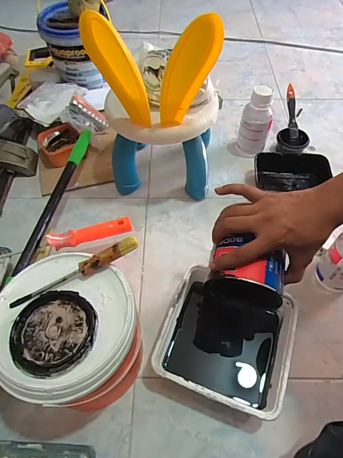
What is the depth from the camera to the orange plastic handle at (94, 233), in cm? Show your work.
Opposite edges: (47, 243), (132, 224)
Physical span across the view ≈ 16.7 cm
Span in pixels = √((132 - 47)² + (243 - 224)²) = 87 px
Focal length ≈ 310 px
Distance = focal length × physical span / span in pixels = 310 × 16.7 / 87 = 59.5 cm
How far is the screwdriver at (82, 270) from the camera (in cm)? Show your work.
Opposite edges: (12, 308), (137, 241)
Physical span across the view ≈ 18.7 cm
Span in pixels = √((137 - 12)² + (308 - 241)²) = 142 px
Distance = focal length × physical span / span in pixels = 310 × 18.7 / 142 = 40.8 cm
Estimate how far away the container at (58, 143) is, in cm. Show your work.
Opposite edges: (42, 131), (65, 165)
Physical span across the view ≈ 10.5 cm
Span in pixels = √((65 - 42)² + (165 - 131)²) = 41 px
Distance = focal length × physical span / span in pixels = 310 × 10.5 / 41 = 79.4 cm
